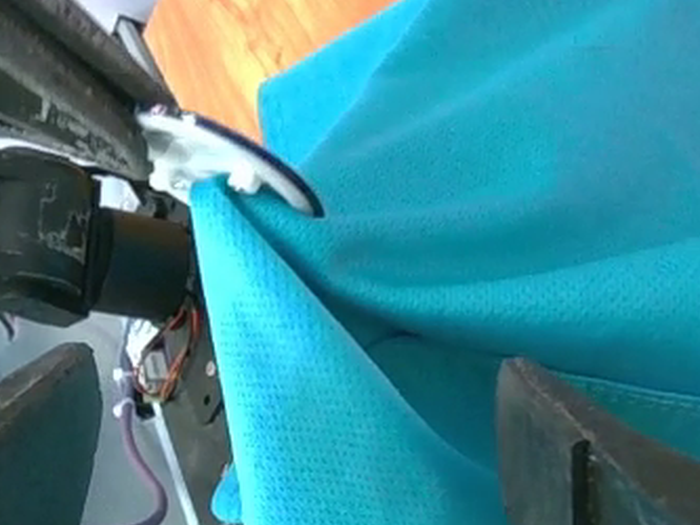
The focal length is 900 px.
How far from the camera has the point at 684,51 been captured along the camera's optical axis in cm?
25.4

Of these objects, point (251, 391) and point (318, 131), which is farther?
point (318, 131)

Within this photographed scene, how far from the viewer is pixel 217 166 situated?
0.164 meters

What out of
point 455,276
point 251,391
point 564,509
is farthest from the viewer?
point 455,276

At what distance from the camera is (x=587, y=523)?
0.305 ft

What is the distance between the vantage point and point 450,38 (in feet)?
0.849

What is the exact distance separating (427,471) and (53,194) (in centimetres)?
38.1

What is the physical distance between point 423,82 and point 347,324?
0.332 feet

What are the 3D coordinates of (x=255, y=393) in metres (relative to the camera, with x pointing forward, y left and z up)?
(0.148, 0.016, -0.022)

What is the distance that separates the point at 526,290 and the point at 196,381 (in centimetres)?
39.2

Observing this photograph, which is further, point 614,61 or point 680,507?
point 614,61

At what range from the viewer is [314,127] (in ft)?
1.511

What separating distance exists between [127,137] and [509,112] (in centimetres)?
9.7

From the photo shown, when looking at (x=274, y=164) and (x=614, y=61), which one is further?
(x=614, y=61)

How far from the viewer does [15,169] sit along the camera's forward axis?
1.546 ft

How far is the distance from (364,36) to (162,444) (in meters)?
0.274

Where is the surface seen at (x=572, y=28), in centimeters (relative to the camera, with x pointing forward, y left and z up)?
(26.5, -6.5, 6.9)

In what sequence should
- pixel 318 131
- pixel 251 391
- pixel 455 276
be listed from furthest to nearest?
pixel 318 131
pixel 455 276
pixel 251 391

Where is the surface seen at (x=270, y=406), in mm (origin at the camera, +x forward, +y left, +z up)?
(147, 13, -23)

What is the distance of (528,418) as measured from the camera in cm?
11.9

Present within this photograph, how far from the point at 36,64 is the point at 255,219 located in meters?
0.045

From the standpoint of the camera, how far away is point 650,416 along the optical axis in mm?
166

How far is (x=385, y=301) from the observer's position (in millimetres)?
159
